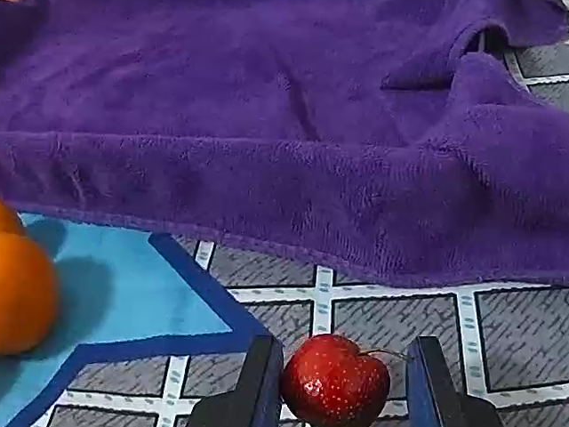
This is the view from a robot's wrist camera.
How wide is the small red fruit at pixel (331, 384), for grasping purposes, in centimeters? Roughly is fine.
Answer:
2
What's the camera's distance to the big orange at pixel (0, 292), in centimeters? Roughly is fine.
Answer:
14
